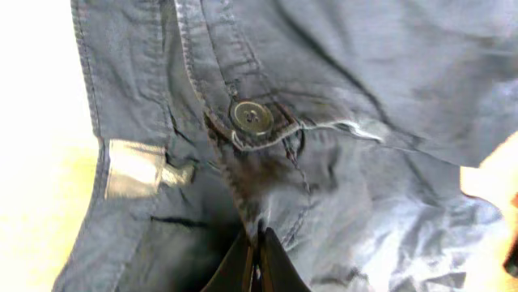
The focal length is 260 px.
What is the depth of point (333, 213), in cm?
24.6
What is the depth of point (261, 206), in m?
0.208
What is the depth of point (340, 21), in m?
0.181
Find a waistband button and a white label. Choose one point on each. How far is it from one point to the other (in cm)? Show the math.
Waistband button: pixel (252, 118), depth ≈ 18.5 cm
White label: pixel (133, 169), depth ≈ 16.4 cm
Difference in the image plane ≈ 8.1 cm
Depth difference = 18.5 - 16.4 = 2.1 cm
Total distance = √(difference in the image plane² + depth difference²) = √(8.1² + 2.1²) = 8.4 cm
